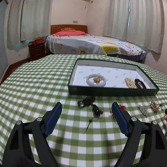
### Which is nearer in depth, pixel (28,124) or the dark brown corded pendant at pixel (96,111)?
Pixel (28,124)

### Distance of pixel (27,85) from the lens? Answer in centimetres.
About 24.6 centimetres

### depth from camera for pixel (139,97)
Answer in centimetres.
About 21.6 centimetres

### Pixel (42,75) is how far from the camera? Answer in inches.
About 12.0 inches

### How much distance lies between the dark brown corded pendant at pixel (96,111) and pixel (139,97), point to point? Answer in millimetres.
About 168 millimetres

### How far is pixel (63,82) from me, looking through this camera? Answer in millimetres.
About 271 millimetres

